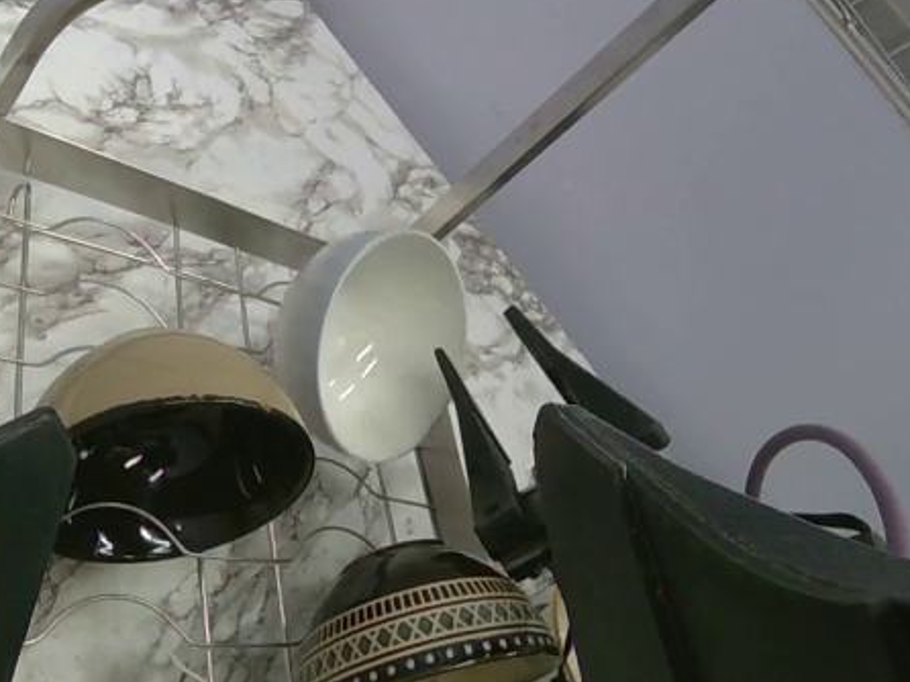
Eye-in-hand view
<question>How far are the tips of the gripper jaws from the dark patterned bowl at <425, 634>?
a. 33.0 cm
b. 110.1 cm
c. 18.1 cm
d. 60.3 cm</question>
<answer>c</answer>
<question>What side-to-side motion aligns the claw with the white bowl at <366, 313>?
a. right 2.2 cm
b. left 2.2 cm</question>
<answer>a</answer>
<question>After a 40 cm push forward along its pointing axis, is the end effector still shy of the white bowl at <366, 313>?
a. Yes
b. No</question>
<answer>b</answer>
